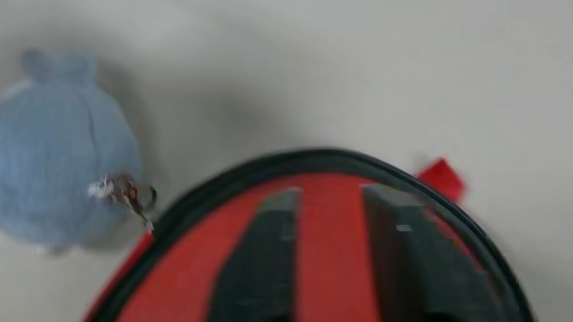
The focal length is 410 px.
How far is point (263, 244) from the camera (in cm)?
7.3
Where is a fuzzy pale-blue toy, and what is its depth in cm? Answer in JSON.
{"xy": [53, 166], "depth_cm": 19.0}
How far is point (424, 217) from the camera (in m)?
0.079
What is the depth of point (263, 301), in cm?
6.2
